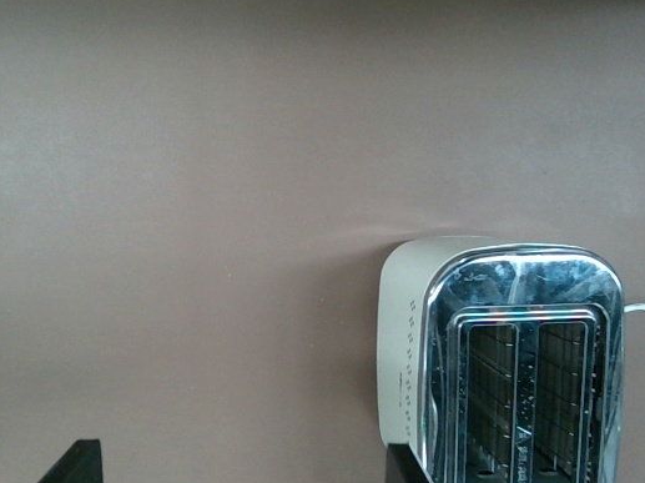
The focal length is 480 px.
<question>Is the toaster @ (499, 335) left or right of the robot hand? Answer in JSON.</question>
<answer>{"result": "right"}</answer>
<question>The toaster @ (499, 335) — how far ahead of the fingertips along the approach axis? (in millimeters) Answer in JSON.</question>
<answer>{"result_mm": 204}</answer>
